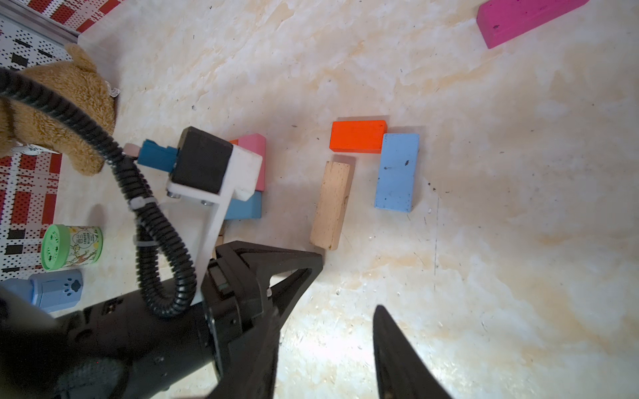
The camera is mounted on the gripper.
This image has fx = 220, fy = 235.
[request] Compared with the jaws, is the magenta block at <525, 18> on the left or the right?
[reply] Right.
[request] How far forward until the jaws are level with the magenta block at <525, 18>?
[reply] 135 mm.
